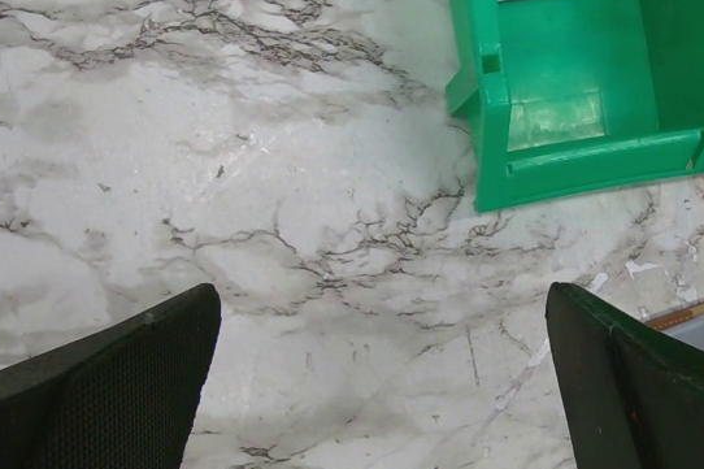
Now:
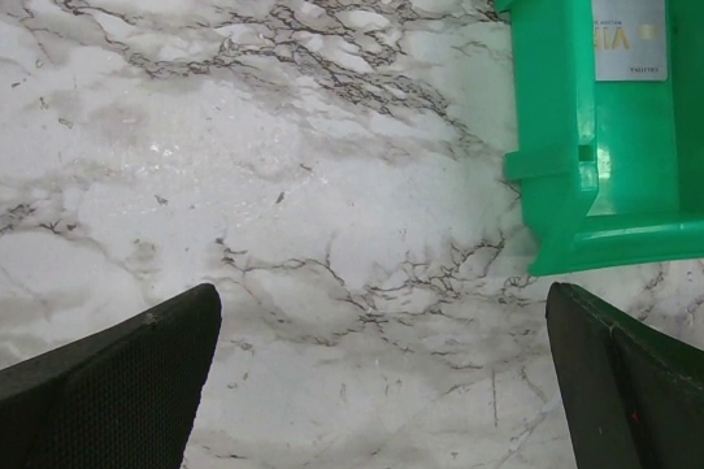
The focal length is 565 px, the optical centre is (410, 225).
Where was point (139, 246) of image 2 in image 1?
[90, 235]
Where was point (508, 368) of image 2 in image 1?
[484, 323]
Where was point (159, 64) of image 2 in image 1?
[84, 54]
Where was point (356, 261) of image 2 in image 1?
[306, 227]
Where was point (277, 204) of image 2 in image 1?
[218, 178]
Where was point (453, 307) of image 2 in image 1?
[415, 264]
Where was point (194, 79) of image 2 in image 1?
[120, 65]
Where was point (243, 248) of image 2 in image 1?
[190, 226]
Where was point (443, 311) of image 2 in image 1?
[405, 269]
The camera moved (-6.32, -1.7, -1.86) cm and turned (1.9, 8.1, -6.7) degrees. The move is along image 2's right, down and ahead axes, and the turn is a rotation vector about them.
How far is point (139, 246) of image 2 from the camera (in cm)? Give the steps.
Match in image 1: (90, 235)
Lens distortion: small
With the camera's turn undone = (90, 235) rotated by (-1.9, -8.1, 6.7) degrees = (-25, 210)
Parallax in x = -25 - 139 = -164 px
Pixels from centre = -25 - 410 = -435 px
Depth = (focal length · move right - pixels from centre · move ahead) / parallax = (565 · (-6.32) - (-435) · (-1.86)) / (-164) = (-3570.8 - 809.1) / (-164) = -4379.9 / (-164) = 26.7 cm
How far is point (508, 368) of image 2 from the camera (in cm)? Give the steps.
Match in image 1: (484, 323)
Lens distortion: small
With the camera's turn undone = (484, 323) rotated by (-1.9, -8.1, 6.7) degrees = (391, 345)
Parallax in x = 391 - 508 = -117 px
Pixels from centre = 391 - 410 = -19 px
Depth = (focal length · move right - pixels from centre · move ahead) / parallax = (565 · (-6.32) - (-19) · (-1.86)) / (-117) = (-3570.8 - 35.34) / (-117) = -3606.14 / (-117) = 30.8 cm
